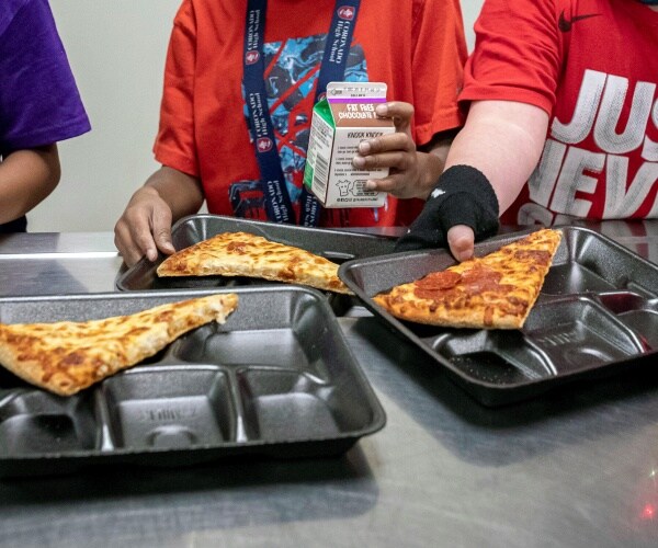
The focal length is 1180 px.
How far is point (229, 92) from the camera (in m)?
1.23
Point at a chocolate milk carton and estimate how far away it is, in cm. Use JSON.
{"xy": [343, 143], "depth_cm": 99.7}
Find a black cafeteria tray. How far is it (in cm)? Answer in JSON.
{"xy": [270, 230], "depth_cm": 109.9}
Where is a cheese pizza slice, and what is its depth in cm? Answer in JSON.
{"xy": [253, 261], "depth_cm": 100.0}
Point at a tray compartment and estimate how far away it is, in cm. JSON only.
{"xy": [169, 408], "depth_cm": 78.3}
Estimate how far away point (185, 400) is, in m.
0.79
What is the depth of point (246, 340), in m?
0.86
